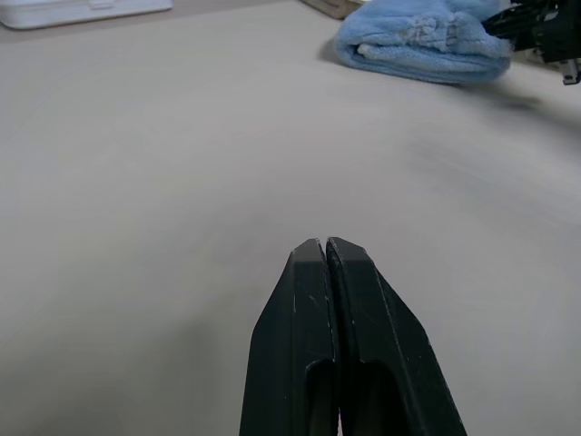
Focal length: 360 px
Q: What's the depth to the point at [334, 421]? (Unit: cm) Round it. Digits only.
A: 6
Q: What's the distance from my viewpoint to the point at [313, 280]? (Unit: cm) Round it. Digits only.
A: 7
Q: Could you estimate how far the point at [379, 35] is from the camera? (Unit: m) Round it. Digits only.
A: 0.33
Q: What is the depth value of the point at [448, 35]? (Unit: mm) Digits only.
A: 321
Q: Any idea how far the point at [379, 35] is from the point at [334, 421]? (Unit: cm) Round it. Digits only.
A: 35
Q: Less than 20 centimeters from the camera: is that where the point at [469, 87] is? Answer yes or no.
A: no
